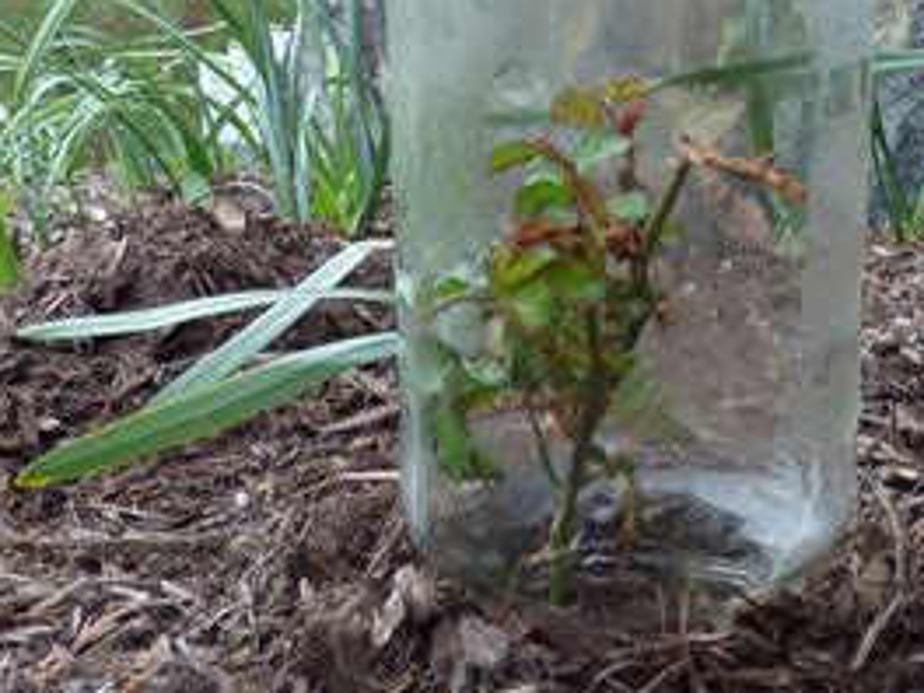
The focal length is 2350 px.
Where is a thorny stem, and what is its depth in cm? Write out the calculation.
Pixel: (603, 393)
Edge pixels: (547, 596), (680, 159)
Span in the image = sqrt((680 - 547)^2 + (596 - 159)^2) = 457 px
Real span: about 13.2 cm
Depth = focal length * real span / span in the image = 2350 * 13.2 / 457 = 67.9 cm
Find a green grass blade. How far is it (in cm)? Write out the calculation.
Pixel: (204, 411)
Edge pixels: (19, 481), (393, 337)
Span in the image = sqrt((393 - 19)^2 + (481 - 337)^2) = 401 px
Real span: about 11.9 cm
Depth = focal length * real span / span in the image = 2350 * 11.9 / 401 = 69.7 cm
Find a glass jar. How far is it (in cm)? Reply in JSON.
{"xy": [628, 173], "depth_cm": 66.0}
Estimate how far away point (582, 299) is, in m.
0.66
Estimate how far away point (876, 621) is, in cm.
71.0
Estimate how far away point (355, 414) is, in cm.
96.9
